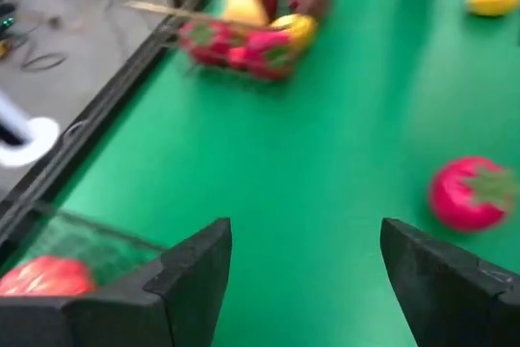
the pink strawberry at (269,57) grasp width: 6.1 centimeters
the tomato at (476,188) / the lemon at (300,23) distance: 31.6 centimeters
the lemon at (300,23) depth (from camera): 43.9 centimeters
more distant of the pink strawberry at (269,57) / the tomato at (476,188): the pink strawberry
